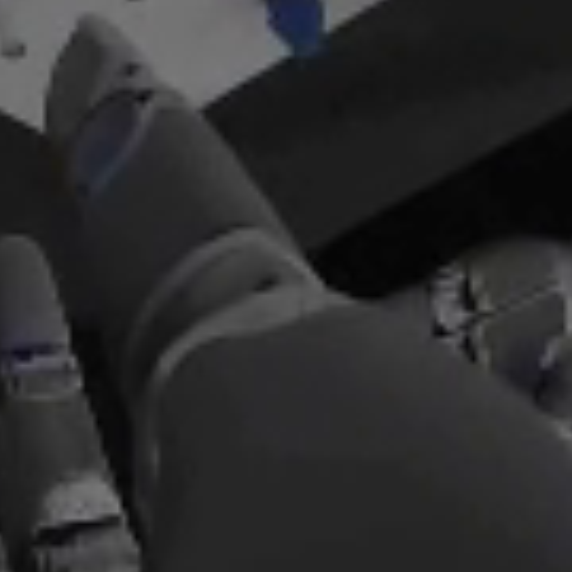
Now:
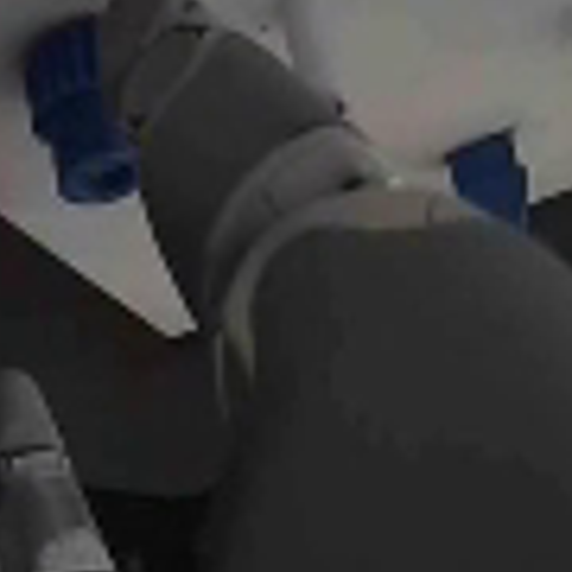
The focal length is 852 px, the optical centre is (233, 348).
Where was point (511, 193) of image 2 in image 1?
[315, 19]
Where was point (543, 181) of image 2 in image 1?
[340, 4]
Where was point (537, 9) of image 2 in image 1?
out of view
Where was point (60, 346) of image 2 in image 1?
[30, 188]
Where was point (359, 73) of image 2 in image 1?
out of view
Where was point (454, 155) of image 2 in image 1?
out of view
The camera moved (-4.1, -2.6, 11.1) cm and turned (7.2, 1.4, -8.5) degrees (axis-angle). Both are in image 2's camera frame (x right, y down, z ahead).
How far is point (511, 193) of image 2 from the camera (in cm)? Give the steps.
Match in image 1: (315, 19)
Lens distortion: too large to triangulate
Depth ~ 21.5 cm
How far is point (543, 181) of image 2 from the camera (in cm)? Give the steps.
Match in image 1: (340, 4)
Lens distortion: too large to triangulate
Depth ~ 26.0 cm
